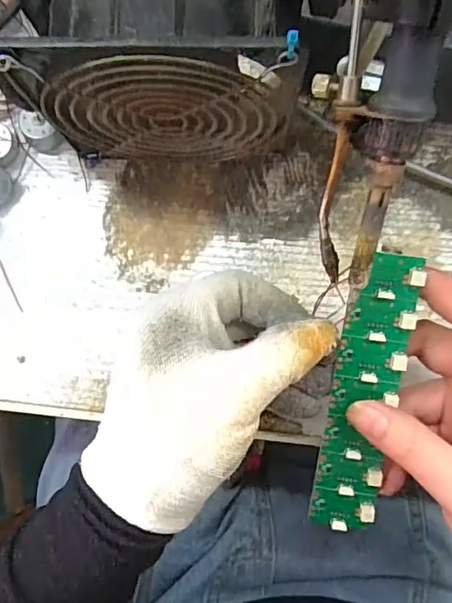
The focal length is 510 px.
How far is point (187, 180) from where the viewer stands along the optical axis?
1.002 feet

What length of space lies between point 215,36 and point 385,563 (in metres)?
0.363

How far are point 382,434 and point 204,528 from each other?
0.205 meters

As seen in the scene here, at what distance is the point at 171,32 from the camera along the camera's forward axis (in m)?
0.188

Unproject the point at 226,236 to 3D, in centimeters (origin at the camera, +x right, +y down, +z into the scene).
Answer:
(0.0, -3.9, 30.2)

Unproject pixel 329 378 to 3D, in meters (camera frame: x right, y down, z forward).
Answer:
(0.049, 0.037, 0.245)

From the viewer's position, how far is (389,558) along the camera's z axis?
0.377 m

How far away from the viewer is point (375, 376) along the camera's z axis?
23.8 cm

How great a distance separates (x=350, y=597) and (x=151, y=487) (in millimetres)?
265

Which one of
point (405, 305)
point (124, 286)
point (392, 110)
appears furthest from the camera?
point (124, 286)

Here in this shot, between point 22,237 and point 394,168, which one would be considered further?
point 22,237

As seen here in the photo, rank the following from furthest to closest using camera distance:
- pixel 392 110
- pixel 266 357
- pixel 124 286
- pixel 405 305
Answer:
pixel 124 286, pixel 405 305, pixel 266 357, pixel 392 110

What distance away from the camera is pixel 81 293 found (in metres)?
0.301

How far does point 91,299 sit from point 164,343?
4.08 inches

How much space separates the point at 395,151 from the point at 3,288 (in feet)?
0.757

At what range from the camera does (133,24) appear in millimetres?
188

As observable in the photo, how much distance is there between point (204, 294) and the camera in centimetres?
23.0

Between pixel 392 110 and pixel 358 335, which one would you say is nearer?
pixel 392 110

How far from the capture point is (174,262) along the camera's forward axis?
0.990 ft

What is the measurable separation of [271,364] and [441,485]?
0.089 meters

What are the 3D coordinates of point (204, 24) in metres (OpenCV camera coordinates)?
(-0.008, -0.105, 0.194)

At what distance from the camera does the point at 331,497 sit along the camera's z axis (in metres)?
0.258

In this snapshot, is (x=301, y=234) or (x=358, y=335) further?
(x=301, y=234)
